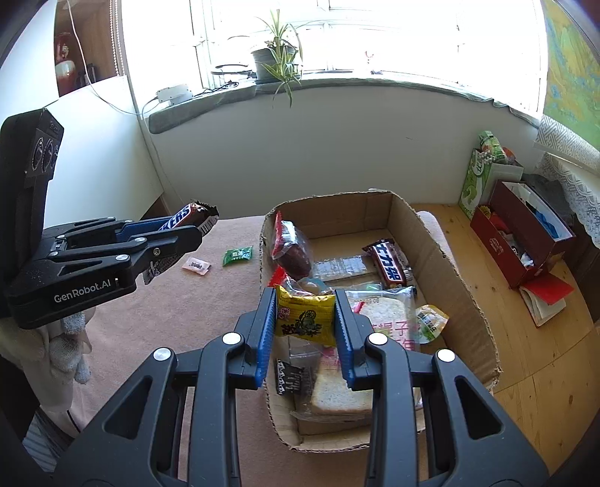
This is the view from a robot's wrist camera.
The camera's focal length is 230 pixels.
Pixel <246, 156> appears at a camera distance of 0.70 m.
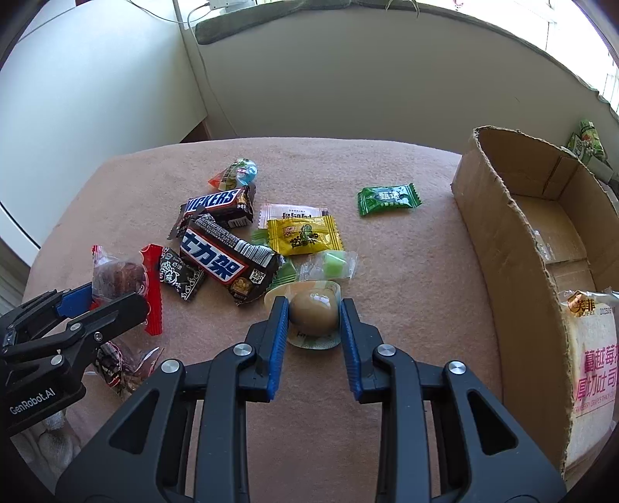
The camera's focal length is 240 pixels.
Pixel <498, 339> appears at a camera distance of 0.10 m.
